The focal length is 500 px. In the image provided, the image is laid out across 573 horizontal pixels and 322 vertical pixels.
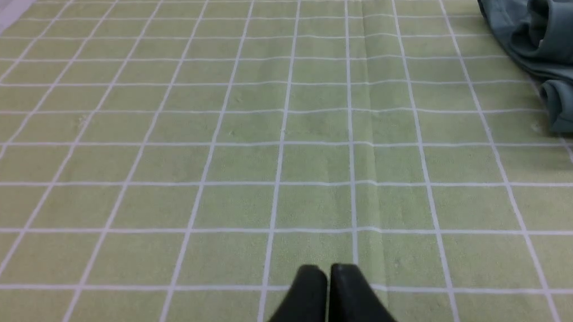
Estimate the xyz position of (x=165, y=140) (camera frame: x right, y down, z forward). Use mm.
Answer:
(-83, -14, 355)

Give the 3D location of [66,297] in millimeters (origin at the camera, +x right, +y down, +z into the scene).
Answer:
(-110, 69, 262)

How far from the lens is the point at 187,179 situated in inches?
12.75

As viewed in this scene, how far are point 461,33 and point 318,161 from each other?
214 mm

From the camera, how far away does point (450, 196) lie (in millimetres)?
298

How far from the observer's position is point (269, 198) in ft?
1.004

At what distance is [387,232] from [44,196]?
0.683 feet

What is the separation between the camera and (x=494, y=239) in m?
0.270

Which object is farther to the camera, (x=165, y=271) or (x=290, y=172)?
(x=290, y=172)

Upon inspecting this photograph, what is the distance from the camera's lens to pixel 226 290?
0.258 meters

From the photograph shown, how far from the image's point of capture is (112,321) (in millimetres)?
249

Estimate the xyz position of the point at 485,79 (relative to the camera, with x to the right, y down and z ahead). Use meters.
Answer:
(0.156, -0.064, 0.390)

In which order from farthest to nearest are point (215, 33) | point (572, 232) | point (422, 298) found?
point (215, 33) → point (572, 232) → point (422, 298)

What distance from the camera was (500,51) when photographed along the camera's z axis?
0.422m

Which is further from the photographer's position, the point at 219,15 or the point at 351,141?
the point at 219,15

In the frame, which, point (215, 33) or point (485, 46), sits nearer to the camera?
point (485, 46)

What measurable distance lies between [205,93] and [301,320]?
0.329 metres

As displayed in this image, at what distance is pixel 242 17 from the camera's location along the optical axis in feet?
1.633

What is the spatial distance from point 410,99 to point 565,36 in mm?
116

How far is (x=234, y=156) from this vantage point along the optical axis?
33.8 centimetres

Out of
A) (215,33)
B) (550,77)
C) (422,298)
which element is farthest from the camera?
(215,33)

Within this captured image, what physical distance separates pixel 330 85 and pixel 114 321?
0.234 metres

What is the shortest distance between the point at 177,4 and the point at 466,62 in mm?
293
